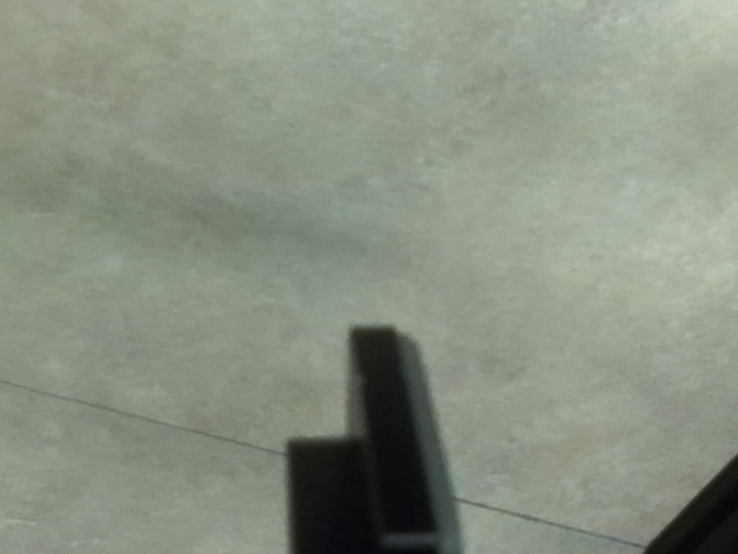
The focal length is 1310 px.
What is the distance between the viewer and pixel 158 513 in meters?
0.34

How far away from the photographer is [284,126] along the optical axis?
0.28 meters

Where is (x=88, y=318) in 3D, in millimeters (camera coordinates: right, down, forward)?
(-63, 9, 297)

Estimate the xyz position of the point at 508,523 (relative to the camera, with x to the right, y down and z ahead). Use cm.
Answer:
(3.9, 6.9, 37.2)

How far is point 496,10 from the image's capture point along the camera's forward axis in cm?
27.2

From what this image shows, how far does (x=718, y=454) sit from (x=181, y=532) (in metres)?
0.15

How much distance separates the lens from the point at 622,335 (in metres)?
0.34

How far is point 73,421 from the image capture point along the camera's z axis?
31.5cm

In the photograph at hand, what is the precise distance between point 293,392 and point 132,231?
63mm

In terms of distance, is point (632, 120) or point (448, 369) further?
point (448, 369)

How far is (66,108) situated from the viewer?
0.867 feet

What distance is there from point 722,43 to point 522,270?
0.07 metres

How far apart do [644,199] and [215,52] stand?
0.354ft

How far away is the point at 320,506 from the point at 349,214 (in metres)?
0.17

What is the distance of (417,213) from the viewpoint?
299 millimetres

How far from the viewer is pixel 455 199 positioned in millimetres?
299

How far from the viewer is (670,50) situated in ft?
0.94

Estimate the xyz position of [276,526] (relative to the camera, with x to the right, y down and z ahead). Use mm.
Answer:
(-25, 67, 353)
